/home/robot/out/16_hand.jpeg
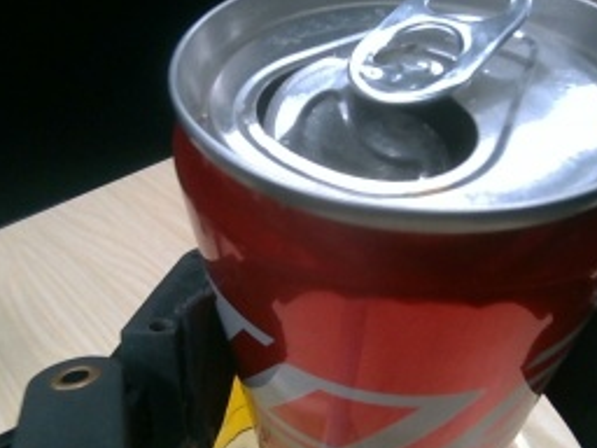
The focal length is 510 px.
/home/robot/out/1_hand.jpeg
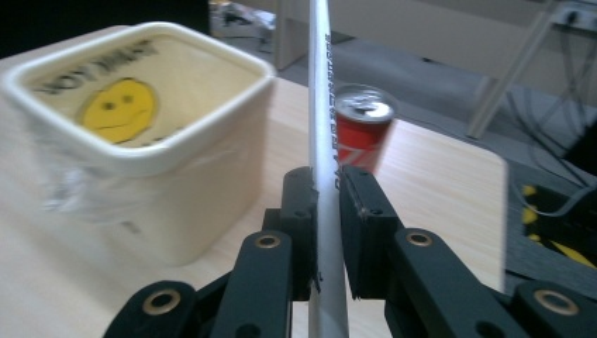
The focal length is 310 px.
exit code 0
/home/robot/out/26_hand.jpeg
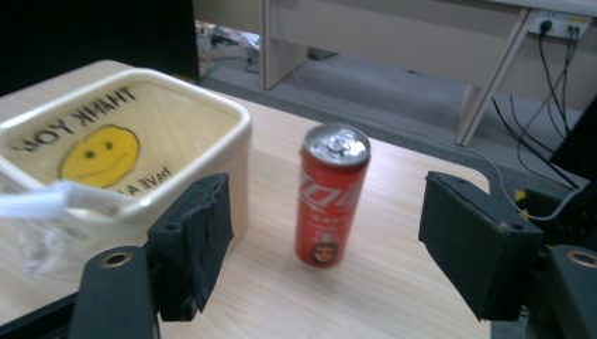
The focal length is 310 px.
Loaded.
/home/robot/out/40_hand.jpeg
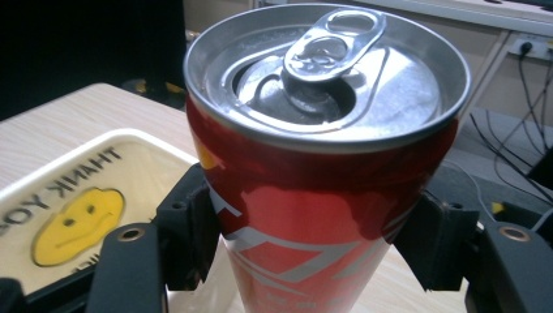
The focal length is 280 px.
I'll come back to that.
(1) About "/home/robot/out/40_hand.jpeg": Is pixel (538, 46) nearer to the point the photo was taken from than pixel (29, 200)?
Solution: no
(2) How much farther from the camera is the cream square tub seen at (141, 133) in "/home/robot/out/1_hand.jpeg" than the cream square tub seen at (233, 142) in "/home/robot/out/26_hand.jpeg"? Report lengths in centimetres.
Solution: 9.9
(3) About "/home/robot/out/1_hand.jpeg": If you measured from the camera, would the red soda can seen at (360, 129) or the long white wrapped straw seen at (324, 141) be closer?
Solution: long white wrapped straw
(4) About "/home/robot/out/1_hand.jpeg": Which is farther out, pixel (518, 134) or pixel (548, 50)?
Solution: pixel (518, 134)
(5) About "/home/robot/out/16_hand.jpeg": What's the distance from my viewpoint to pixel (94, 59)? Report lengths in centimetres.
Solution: 99.5
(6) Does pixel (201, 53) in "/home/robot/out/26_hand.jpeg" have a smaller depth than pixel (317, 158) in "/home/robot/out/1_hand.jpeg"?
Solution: no
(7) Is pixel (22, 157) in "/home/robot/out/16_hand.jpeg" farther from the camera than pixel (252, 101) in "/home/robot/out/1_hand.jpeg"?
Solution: yes
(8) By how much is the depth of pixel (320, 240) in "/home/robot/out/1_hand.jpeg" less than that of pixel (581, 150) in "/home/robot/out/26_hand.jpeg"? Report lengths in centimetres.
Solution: 109.1
